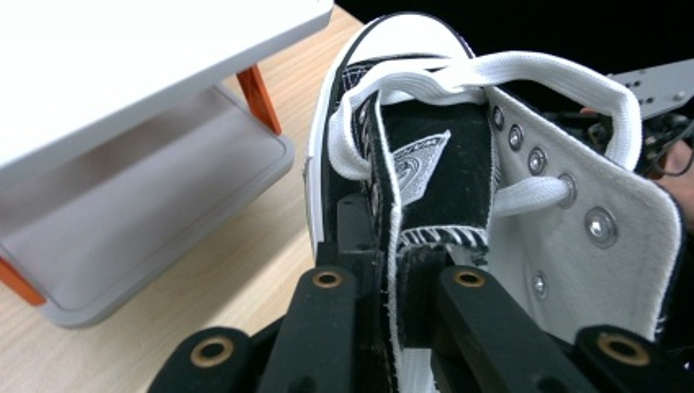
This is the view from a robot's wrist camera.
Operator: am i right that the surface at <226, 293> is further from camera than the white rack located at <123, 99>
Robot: Yes
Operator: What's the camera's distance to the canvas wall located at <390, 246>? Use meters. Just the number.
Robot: 0.080
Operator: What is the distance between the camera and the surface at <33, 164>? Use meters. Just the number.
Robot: 0.143
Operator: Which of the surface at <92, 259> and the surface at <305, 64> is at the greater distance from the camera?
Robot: surface at <305, 64>
